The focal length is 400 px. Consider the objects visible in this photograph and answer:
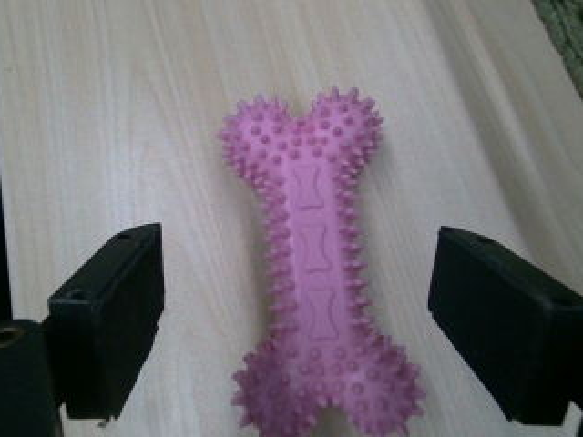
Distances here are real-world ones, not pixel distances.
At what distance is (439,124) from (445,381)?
0.324 ft

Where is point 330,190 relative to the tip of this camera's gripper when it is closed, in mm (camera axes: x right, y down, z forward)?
(14, -16, 21)

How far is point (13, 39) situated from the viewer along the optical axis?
0.596 ft

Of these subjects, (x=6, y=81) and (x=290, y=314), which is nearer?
(x=290, y=314)

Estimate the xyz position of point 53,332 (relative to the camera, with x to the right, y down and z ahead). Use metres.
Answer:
(-0.040, 0.019, 0.063)

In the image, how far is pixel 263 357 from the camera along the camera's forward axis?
4.81 inches

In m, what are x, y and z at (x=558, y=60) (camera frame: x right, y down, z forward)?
(0.110, -0.065, 0.172)

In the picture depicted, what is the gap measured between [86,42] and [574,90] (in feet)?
0.704

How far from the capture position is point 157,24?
0.182 meters

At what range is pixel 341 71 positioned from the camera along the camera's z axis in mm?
174

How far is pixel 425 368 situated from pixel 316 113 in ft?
0.324

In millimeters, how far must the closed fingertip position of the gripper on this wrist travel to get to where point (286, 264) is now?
17

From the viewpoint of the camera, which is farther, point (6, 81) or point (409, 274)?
point (6, 81)

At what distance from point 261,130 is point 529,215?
0.350 feet

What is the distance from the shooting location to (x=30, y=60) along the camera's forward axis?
0.179 meters

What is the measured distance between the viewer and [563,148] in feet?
0.536

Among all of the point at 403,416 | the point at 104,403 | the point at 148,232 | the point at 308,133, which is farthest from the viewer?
the point at 308,133

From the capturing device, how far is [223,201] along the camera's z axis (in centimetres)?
16.1

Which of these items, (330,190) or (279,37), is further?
(279,37)

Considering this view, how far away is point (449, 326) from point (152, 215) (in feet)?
0.383

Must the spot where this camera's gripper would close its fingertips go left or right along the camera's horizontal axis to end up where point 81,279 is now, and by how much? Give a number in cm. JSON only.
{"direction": "left", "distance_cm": 3.7}

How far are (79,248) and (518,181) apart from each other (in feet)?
0.582

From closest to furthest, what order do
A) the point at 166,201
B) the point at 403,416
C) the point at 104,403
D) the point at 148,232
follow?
the point at 104,403 → the point at 148,232 → the point at 403,416 → the point at 166,201

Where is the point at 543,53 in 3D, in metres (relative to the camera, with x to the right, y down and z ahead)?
(0.105, -0.069, 0.173)

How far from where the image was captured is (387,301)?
0.151 metres

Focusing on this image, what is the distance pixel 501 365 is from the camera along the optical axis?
0.078 meters

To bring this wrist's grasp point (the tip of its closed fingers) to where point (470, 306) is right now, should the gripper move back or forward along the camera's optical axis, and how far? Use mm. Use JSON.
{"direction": "back", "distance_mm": 25}
